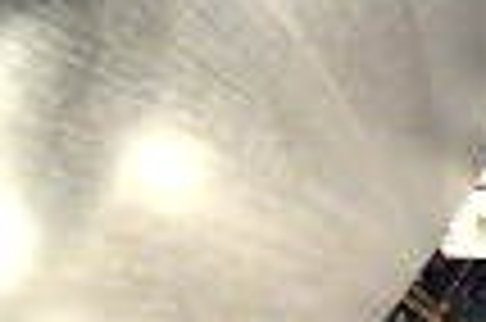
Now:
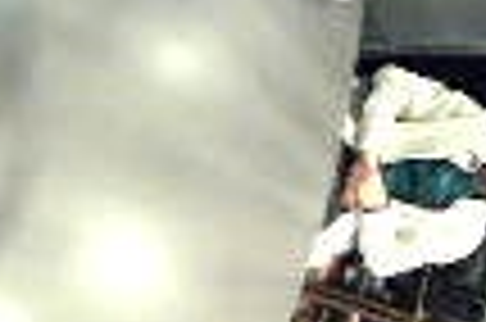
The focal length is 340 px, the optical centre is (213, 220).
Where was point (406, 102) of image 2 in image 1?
out of view
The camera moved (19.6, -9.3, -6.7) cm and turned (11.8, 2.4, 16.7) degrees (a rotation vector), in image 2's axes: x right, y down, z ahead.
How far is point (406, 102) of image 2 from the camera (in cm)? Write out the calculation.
In image 1: out of view, so can't triangulate
Depth ≈ 85.7 cm
